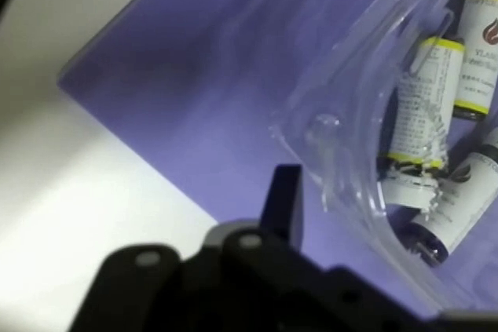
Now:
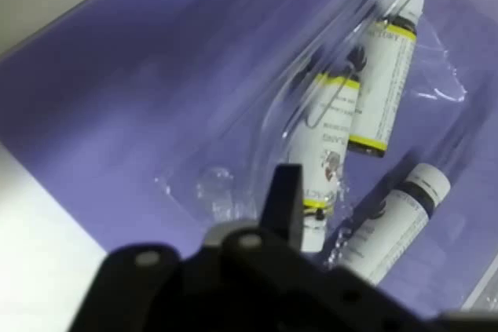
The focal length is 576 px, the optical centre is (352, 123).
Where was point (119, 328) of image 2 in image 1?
on the gripper
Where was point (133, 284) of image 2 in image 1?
on the gripper
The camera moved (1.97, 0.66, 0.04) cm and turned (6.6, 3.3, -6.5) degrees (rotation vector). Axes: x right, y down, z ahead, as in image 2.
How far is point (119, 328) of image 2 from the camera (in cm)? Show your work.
Same point in image 1: it moves with the camera, so can't triangulate
Depth by eye ~ 9.0 cm
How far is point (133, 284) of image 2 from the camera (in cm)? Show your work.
Same point in image 1: it moves with the camera, so can't triangulate
Depth by eye ~ 10.0 cm
